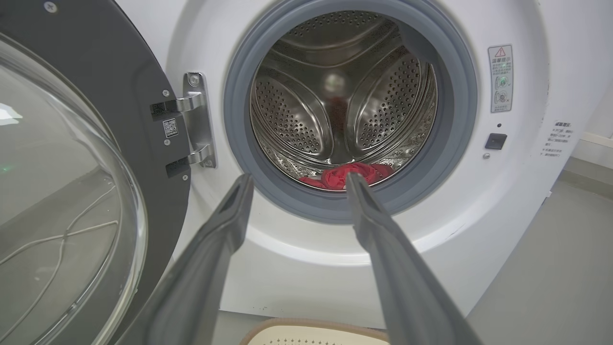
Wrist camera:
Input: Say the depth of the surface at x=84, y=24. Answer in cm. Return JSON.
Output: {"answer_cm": 18.9}
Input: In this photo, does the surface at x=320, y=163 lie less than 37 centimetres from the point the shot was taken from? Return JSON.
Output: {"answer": false}
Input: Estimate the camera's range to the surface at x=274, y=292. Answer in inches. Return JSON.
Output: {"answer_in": 19.3}
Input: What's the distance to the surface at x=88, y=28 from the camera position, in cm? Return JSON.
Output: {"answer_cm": 19.2}
